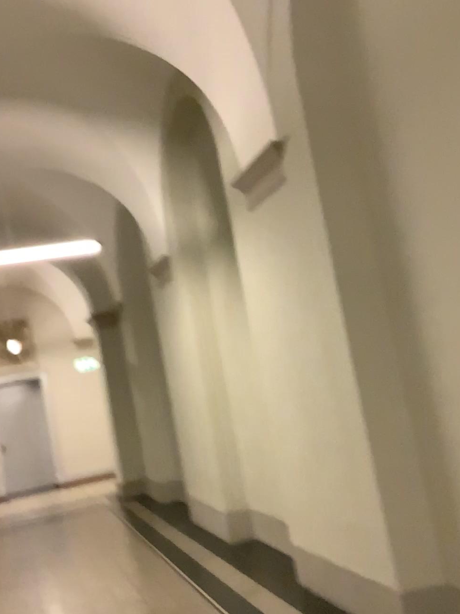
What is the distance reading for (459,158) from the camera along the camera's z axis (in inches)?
142

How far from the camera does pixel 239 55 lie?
4.95 metres

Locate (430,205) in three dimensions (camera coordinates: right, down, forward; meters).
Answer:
(1.02, -0.52, 3.90)

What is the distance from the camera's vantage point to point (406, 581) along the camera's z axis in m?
4.20

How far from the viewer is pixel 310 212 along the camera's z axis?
4711 mm

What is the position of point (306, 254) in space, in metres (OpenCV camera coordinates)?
(0.49, -0.33, 4.88)

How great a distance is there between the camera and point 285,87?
4.78 m

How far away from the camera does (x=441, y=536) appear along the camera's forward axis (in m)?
4.28

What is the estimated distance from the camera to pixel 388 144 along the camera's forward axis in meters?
4.24

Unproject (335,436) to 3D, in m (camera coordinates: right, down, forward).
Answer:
(0.67, 0.82, 4.88)

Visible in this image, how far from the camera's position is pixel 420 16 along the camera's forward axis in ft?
12.2

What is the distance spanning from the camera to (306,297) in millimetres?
4996

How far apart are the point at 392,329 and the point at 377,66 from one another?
146 cm
